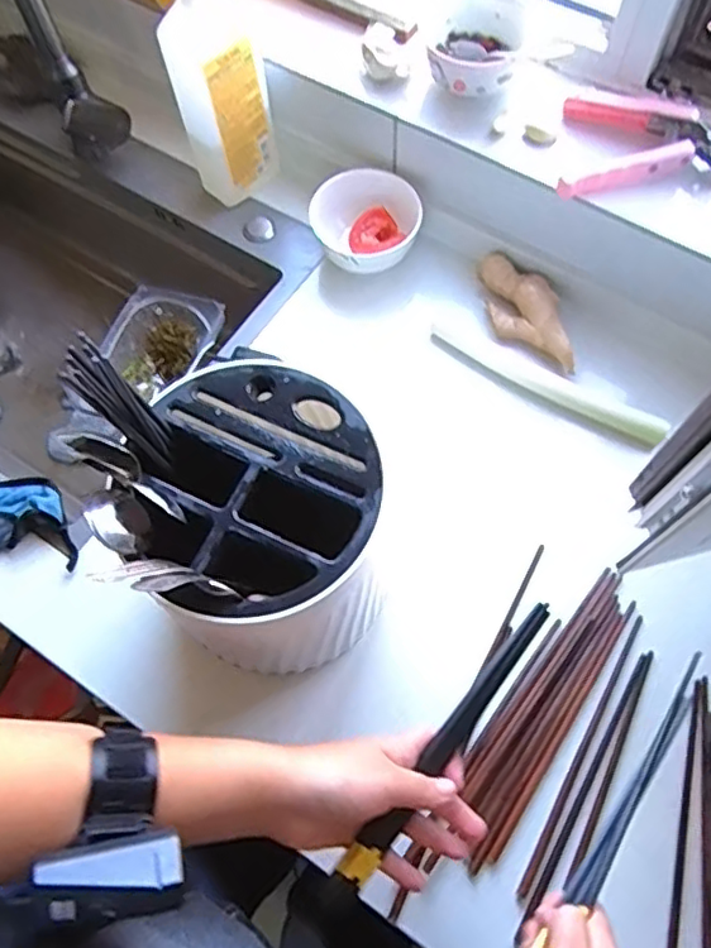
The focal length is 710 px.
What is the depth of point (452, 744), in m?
0.47
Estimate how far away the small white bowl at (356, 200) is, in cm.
75.3
